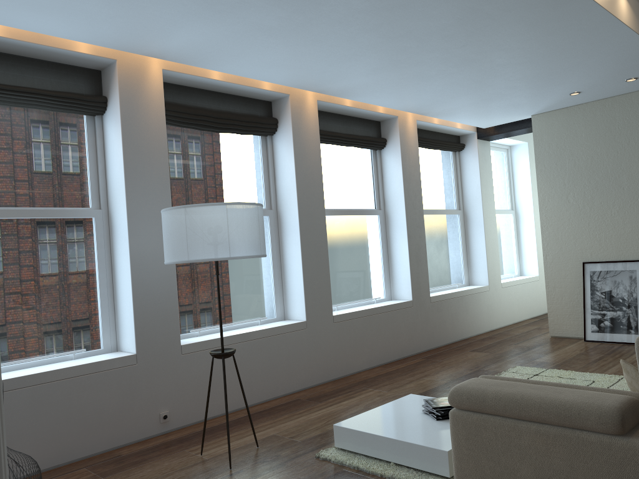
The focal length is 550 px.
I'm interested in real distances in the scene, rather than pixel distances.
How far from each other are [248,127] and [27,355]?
286cm

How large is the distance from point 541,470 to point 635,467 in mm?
367

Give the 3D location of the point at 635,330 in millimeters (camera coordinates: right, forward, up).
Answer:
(3734, 6537, -1080)

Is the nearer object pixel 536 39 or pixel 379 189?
pixel 536 39

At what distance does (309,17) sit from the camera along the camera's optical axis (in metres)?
3.85

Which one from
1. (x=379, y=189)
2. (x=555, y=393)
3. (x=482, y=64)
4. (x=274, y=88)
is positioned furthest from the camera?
(x=379, y=189)

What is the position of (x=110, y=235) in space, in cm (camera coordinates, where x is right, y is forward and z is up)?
(-173, 458, 3)

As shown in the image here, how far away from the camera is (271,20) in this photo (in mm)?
3847

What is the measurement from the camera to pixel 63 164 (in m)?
4.39

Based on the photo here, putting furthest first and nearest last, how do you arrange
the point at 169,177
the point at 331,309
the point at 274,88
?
the point at 331,309 → the point at 274,88 → the point at 169,177

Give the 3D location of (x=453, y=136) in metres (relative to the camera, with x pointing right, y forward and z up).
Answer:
(2.04, 8.44, 1.58)

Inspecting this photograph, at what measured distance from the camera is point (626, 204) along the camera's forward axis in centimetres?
670

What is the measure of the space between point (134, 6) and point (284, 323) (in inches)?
126

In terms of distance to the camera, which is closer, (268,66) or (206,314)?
(268,66)

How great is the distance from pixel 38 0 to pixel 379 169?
4.60m

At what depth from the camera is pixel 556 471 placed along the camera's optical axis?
223cm

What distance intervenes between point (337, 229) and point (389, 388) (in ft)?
6.64

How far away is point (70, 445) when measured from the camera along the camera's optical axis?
3937mm

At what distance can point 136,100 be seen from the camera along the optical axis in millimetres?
4478

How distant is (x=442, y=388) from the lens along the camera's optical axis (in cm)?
521

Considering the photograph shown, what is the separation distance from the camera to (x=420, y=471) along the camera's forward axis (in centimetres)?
328

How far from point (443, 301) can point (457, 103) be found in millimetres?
2594

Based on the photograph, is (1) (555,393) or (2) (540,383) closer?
(1) (555,393)
